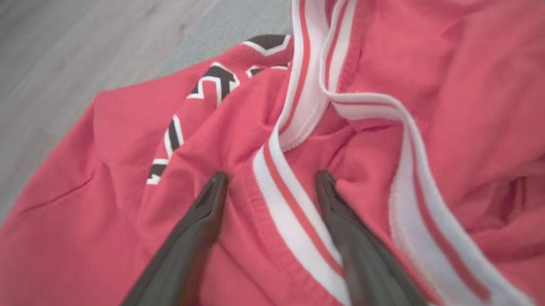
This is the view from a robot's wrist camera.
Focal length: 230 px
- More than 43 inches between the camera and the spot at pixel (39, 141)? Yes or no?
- no
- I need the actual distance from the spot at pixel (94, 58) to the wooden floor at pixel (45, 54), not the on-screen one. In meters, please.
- I get 0.205 meters.
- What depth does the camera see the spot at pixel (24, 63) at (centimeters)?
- I'd say 72.8 centimeters.
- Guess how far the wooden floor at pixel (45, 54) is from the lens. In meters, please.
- Roughly 0.743 meters from the viewpoint.
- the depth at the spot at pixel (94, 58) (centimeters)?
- Around 72.4 centimeters.
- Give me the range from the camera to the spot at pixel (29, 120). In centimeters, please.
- I'd estimate 62.2 centimeters.
